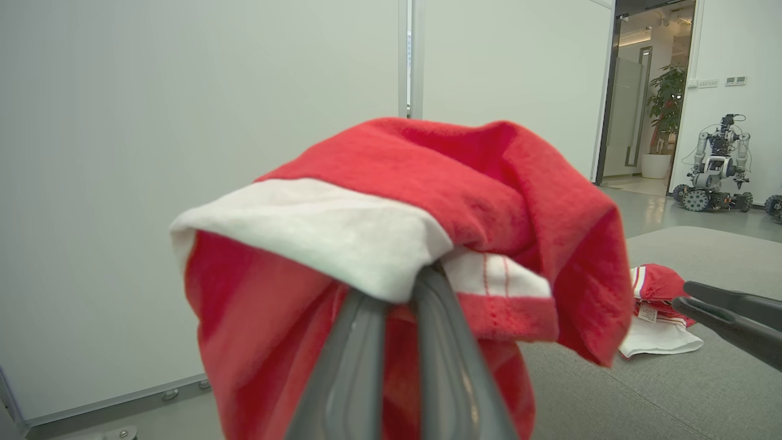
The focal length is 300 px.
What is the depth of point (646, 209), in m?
2.916
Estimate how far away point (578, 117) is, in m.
1.282
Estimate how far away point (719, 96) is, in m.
2.853
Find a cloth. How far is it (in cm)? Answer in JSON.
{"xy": [411, 193], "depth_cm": 7.7}
